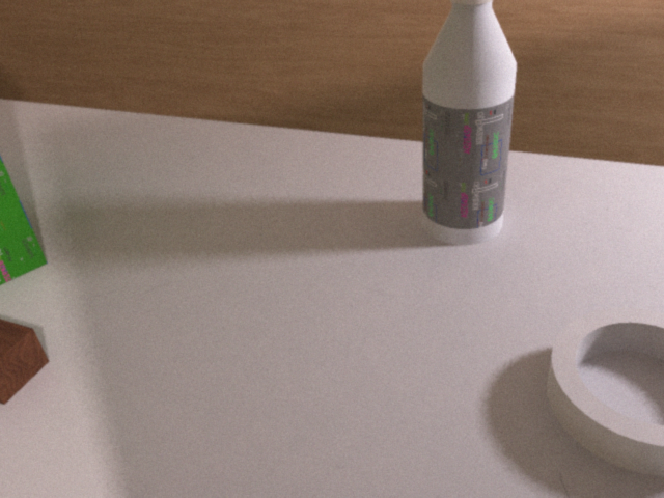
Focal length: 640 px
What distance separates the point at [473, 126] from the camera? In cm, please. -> It's roughly 43.4 cm from the lens.
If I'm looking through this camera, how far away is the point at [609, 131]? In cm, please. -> Roughly 83.5 cm.
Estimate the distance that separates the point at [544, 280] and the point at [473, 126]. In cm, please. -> About 12.1 cm apart.
